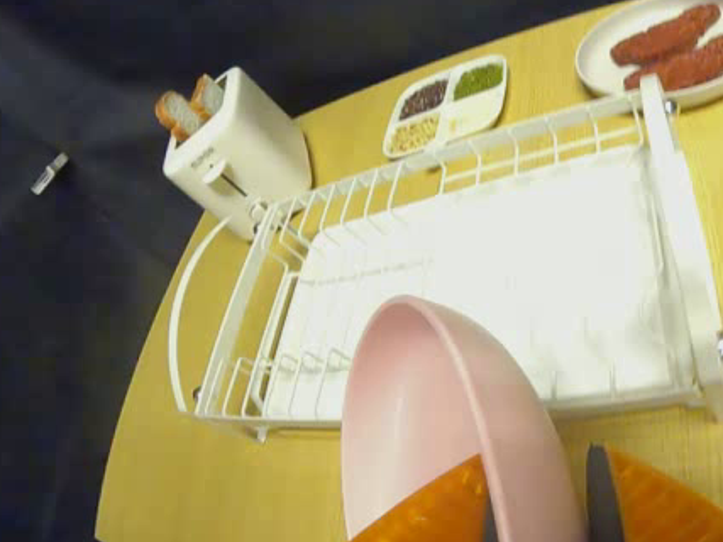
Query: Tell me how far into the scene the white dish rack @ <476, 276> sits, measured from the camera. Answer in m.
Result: 0.421 meters
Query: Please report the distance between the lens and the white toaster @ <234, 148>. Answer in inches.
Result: 23.4 inches
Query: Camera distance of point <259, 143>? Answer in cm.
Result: 60.7 centimeters
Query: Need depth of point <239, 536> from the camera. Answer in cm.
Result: 43.4 centimeters
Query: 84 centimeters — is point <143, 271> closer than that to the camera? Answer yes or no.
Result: no
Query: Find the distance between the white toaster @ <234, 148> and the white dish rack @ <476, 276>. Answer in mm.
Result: 331 millimeters
